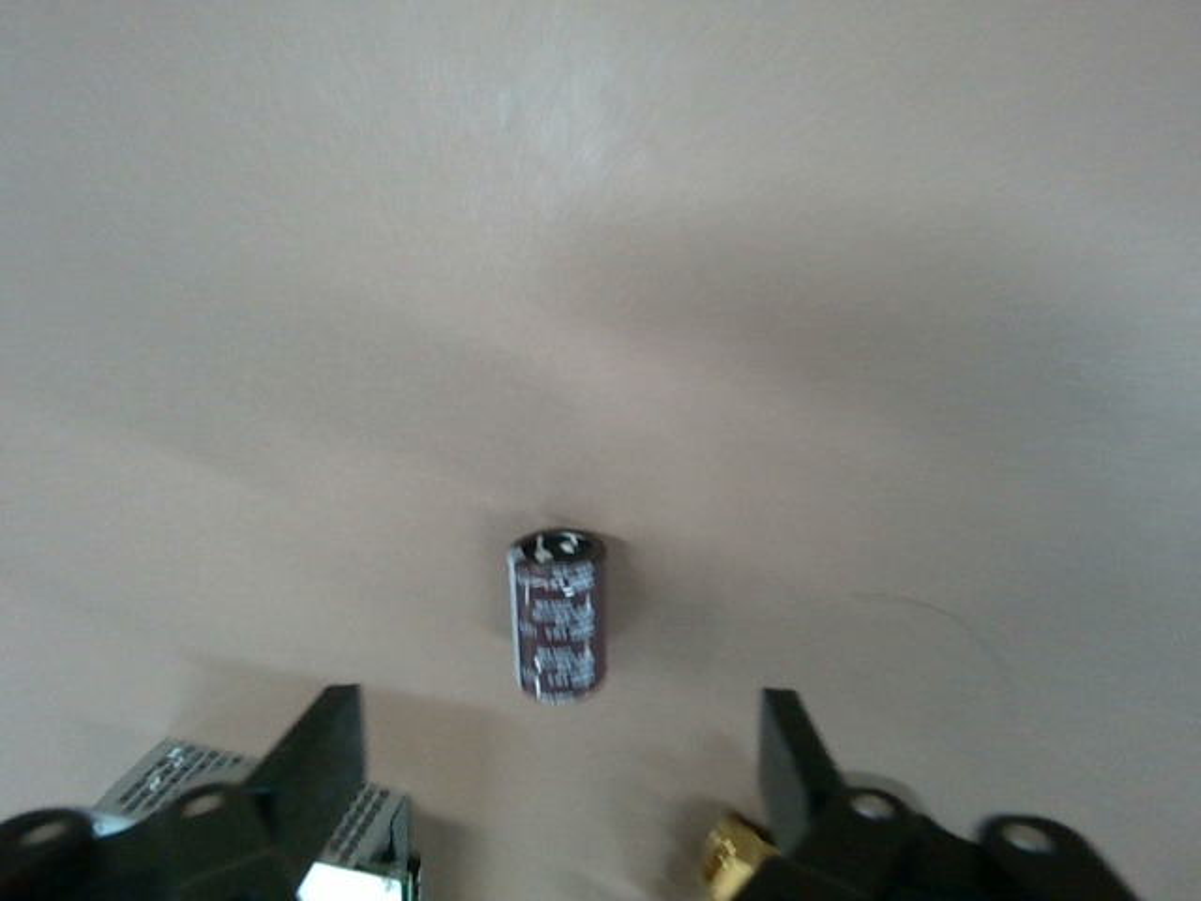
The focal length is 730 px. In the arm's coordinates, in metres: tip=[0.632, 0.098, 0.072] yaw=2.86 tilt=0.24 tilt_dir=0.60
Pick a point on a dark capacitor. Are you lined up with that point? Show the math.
Dark capacitor: pixel (558, 614)
Going straight down, the gripper lands at: (606, 601)
Offset right in the image ≈ -0.013 m
Offset up in the image ≈ -0.001 m
Image right, in the arm's axes = (cos(yaw), sin(yaw)) = (cos(2.86), sin(2.86)) = (-0.961, 0.278)
Image up, in the arm's axes = (-sin(yaw), cos(yaw)) = (-0.278, -0.961)
Move = offset right · image right + offset up · image up = -0.013 · (-0.961, 0.278) + (-0.001) · (-0.278, -0.961) = (0.013, -0.003) m
New position = tip + move = (0.632, 0.098) + (0.013, -0.003) = (0.645, 0.095) m
Length of the move = √(0.013² + (-0.003)²) = 0.013 m
Lined up (within 0.02 m)? 0.013 < 0.02, so yes
